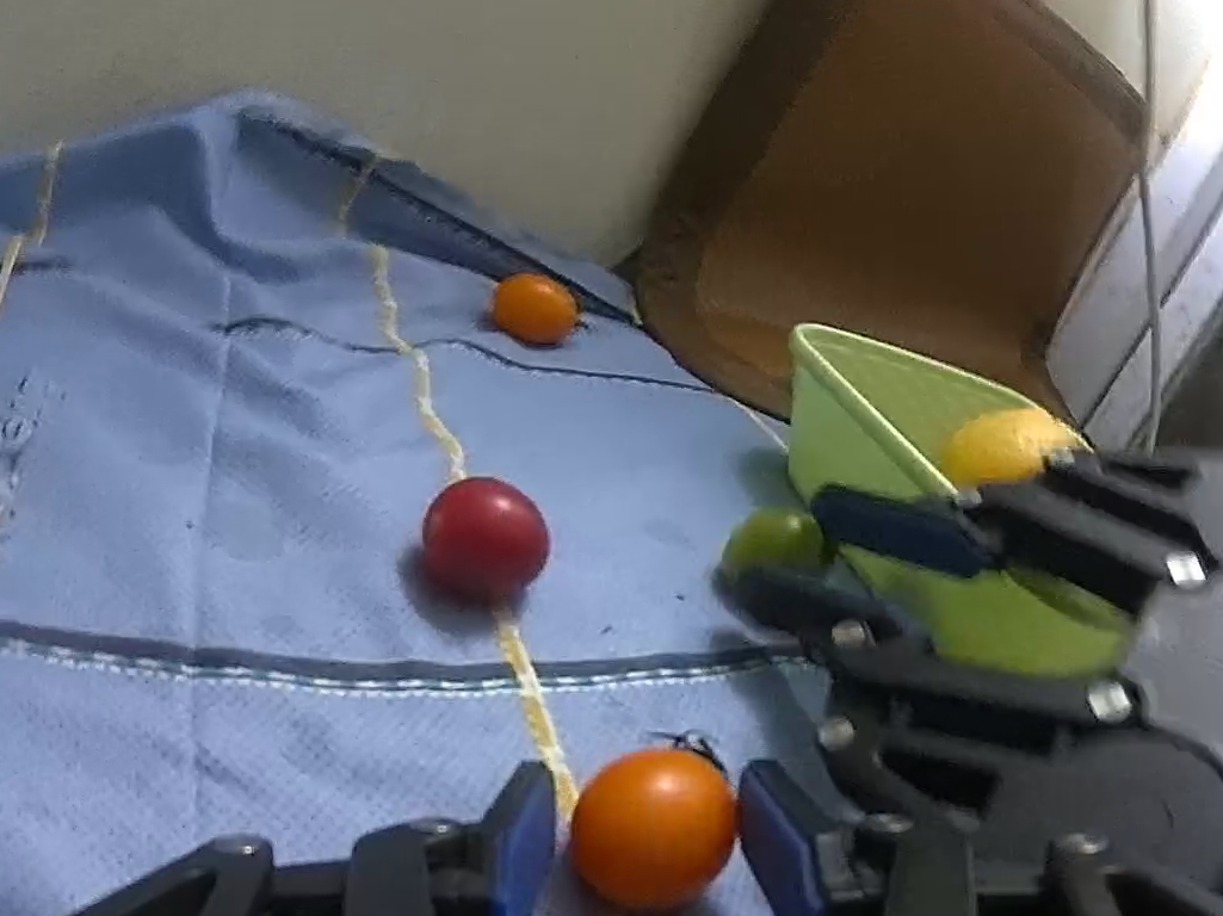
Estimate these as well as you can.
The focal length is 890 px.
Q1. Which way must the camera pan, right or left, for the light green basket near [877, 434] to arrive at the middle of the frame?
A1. right

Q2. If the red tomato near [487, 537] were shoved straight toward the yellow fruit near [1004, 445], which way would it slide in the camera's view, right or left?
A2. right

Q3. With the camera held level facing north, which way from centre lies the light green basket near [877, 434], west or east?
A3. east

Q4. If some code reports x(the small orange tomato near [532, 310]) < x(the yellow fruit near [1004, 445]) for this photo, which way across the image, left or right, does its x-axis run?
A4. right

